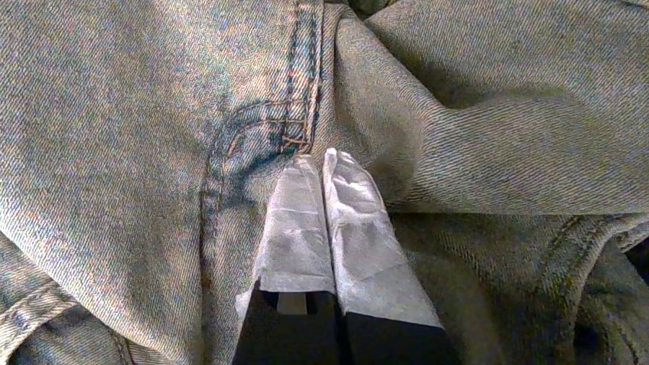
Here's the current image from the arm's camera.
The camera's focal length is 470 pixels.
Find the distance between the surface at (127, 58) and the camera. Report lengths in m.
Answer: 0.156 m
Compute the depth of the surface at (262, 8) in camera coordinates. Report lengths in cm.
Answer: 15.8 cm
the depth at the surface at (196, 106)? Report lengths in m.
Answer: 0.171 m
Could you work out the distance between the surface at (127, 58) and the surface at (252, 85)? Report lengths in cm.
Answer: 4.4 cm
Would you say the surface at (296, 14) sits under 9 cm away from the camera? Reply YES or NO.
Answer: NO
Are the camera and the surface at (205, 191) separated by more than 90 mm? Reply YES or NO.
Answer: YES
